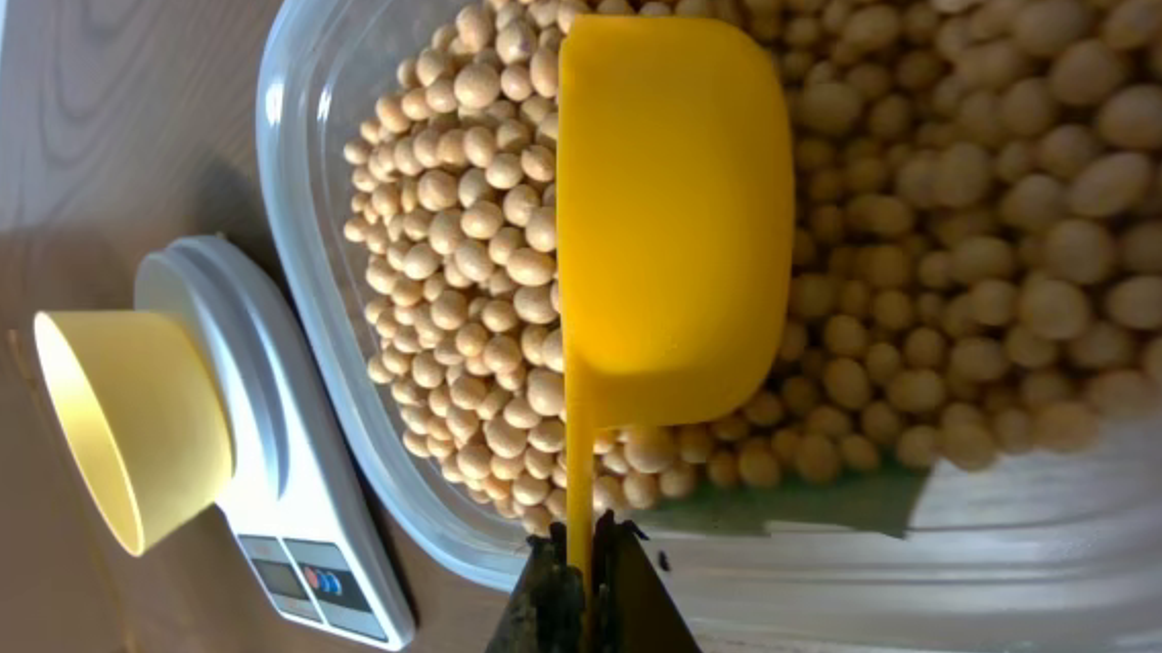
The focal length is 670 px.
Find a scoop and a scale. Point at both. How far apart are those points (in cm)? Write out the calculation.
Scoop: pixel (678, 146), depth: about 8.7 cm
Scale: pixel (291, 500), depth: about 32.3 cm
Offset across the image: about 17.9 cm
Depth offset = 32.3 - 8.7 = 23.6 cm
Total distance = sqrt(offset across the image^2 + depth offset^2) = sqrt(17.9^2 + 23.6^2) = 29.6 cm
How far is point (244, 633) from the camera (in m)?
0.537
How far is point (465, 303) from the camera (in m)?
0.132
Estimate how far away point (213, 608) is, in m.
0.581
